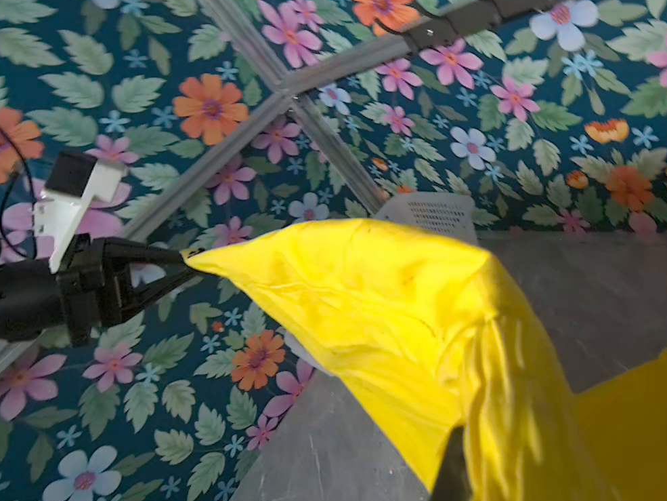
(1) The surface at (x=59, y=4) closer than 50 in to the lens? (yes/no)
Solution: Yes
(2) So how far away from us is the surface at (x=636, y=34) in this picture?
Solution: 415 mm
